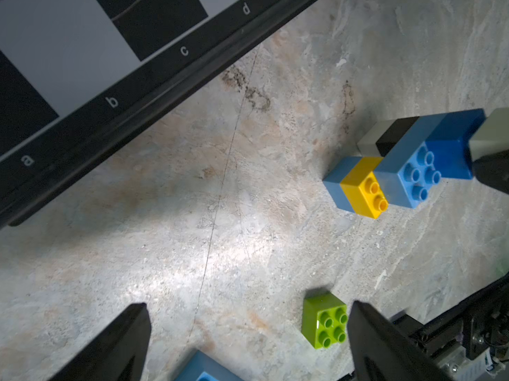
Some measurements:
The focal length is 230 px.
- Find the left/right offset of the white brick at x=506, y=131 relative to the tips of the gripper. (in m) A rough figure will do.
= 0.16 right
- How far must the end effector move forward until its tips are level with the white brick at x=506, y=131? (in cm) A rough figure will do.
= 8
